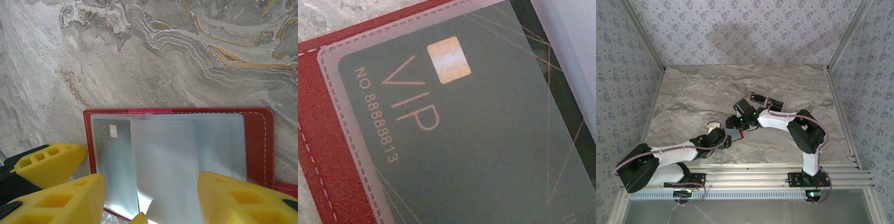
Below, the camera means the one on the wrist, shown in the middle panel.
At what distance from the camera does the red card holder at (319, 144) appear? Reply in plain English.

The red card holder at (319, 144) appears at a camera distance of 102 mm.

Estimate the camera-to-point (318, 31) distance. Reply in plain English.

Point (318, 31) sits 108 mm from the camera.

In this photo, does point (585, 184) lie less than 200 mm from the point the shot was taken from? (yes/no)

yes

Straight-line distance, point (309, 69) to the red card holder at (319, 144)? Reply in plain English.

From point (309, 69) to the red card holder at (319, 144) it is 20 mm.

